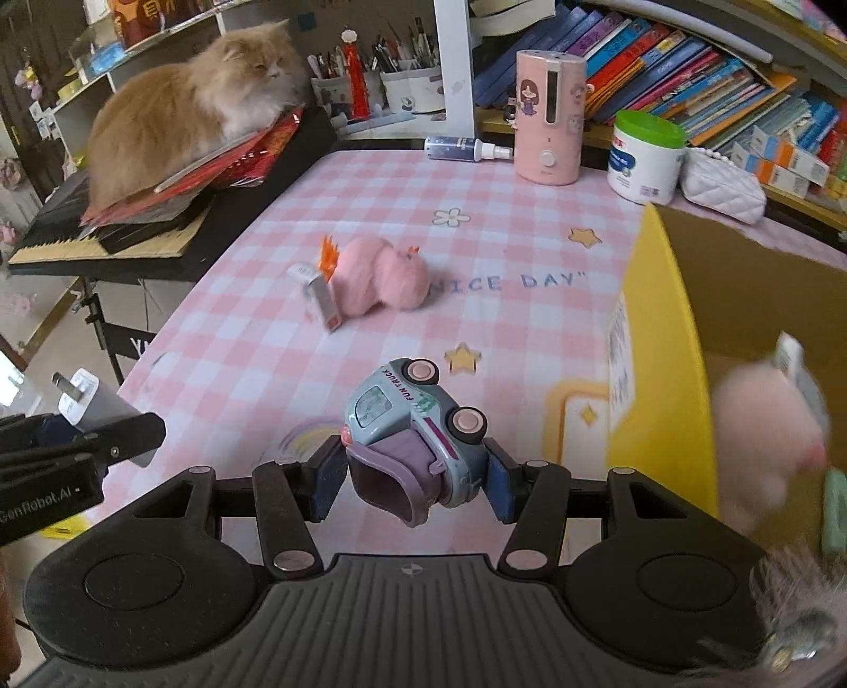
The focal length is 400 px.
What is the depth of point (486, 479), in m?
0.116
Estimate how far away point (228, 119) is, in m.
0.465
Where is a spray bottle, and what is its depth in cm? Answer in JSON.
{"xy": [465, 147], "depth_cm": 47.1}
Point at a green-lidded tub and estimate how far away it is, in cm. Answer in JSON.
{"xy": [647, 159], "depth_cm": 35.1}
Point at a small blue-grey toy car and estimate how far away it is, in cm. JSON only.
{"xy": [418, 424], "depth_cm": 11.8}
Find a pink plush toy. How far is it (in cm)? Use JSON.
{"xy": [381, 277], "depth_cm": 29.4}
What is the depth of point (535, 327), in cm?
29.6
